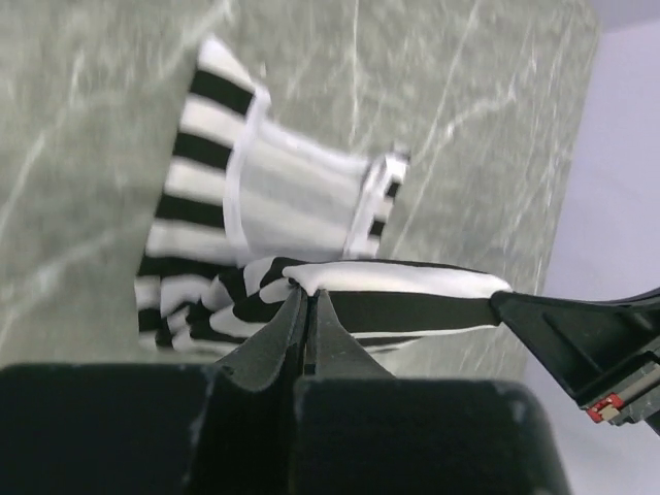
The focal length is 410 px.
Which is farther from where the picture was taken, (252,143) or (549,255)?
(549,255)

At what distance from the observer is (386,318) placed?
196 millimetres

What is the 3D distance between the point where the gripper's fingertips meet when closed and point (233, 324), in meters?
0.09

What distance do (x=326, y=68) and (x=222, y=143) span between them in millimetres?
108

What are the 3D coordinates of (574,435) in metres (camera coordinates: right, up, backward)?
(0.415, -0.312, -0.671)

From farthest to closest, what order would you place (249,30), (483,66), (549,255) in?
(549,255)
(483,66)
(249,30)

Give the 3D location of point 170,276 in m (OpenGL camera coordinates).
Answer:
(-0.102, -0.017, -0.261)

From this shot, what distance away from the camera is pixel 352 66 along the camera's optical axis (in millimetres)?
327

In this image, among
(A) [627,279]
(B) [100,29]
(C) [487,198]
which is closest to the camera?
(B) [100,29]

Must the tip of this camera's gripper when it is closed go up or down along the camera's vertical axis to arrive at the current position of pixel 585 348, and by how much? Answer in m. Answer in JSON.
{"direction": "down", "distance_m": 0.045}

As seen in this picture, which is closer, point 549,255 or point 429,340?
point 429,340

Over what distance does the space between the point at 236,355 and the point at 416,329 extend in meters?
0.16

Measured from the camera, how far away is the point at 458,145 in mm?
445

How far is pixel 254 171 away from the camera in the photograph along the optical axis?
287 millimetres

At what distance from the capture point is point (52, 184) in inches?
8.32

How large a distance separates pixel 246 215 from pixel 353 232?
0.11 meters

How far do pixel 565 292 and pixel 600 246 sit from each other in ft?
0.30

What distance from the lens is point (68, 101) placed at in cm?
20.9

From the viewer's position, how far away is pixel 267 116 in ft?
0.94

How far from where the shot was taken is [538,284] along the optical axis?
0.67 metres

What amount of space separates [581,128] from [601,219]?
162mm

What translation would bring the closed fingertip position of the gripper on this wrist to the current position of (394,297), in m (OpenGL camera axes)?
(0.038, -0.005, -0.048)

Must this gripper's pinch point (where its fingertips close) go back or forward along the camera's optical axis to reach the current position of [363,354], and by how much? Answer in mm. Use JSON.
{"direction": "back", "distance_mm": 62}

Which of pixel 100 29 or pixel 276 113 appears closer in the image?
pixel 100 29

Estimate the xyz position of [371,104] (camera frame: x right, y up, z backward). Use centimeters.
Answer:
(3.8, 12.6, -35.0)

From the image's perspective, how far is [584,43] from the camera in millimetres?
617

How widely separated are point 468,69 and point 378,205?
19.3 cm
